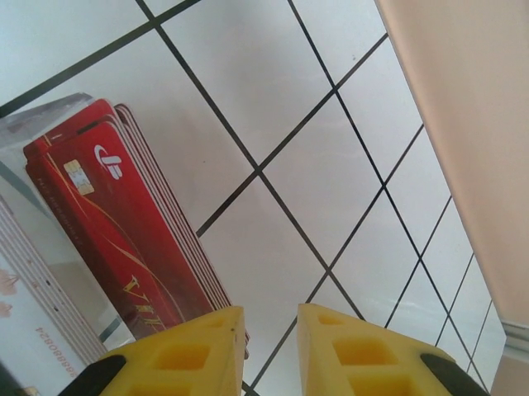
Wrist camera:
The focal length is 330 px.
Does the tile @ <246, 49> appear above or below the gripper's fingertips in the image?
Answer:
above
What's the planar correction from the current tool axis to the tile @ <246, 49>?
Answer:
left 0.014 m / up 0.067 m
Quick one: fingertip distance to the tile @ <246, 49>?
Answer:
0.170 m
